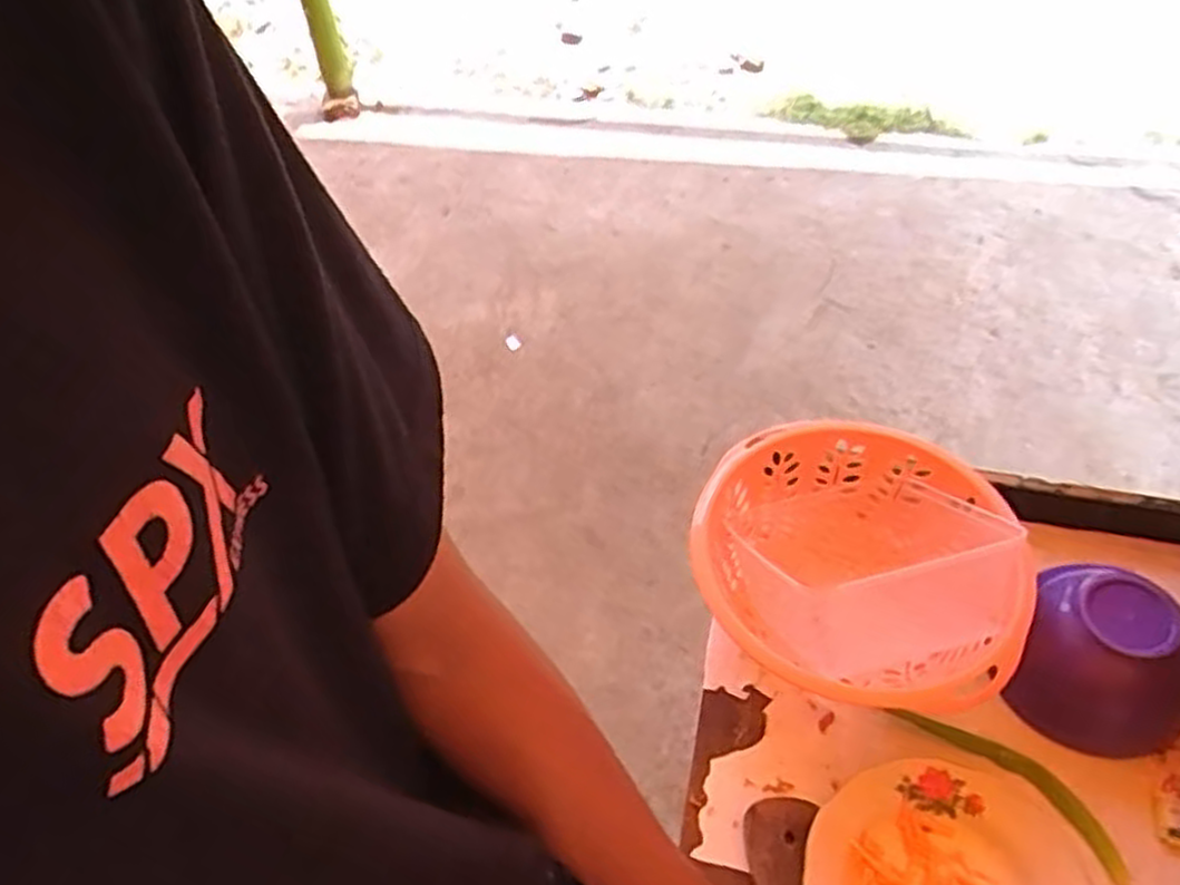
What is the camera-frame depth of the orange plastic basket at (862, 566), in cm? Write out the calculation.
Edges: (690, 566), (1037, 566)
Real size across the line of sight ~ 27.9 cm
Size in the image = 1037 - 690 = 347 px
Focal length ~ 840 px
Distance from the camera = focal length * real size / size in the image = 840 * 27.9 / 347 = 67.5 cm
